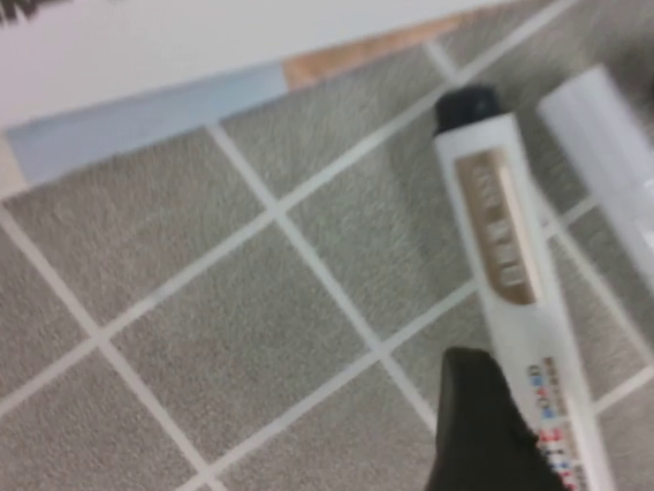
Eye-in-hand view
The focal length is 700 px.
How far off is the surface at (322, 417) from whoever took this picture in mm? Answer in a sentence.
The z-distance from the camera to the surface at (322, 417) is 154 millimeters.
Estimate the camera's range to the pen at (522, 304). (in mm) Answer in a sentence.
From the lens, the pen at (522, 304) is about 140 millimeters away.
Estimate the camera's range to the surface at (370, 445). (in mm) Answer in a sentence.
The distance from the camera to the surface at (370, 445) is 155 millimeters.
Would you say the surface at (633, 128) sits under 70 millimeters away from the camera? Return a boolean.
False
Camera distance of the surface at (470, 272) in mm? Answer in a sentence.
From the lens, the surface at (470, 272) is about 153 millimeters away.
